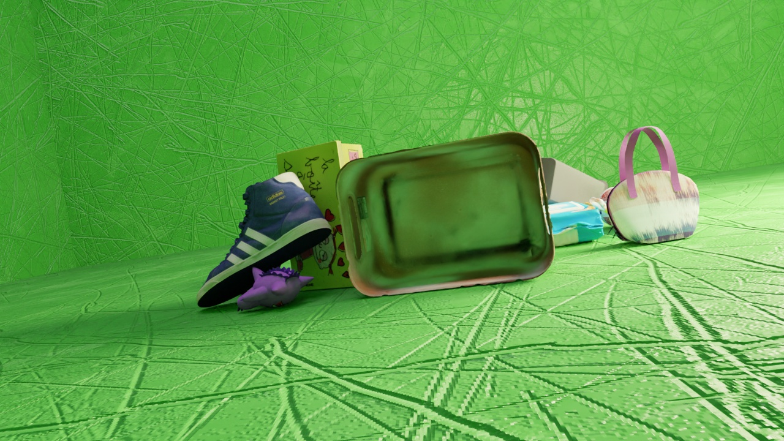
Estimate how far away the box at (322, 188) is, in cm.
88.0
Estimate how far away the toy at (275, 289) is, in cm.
75.8
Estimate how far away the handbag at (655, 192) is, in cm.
83.7
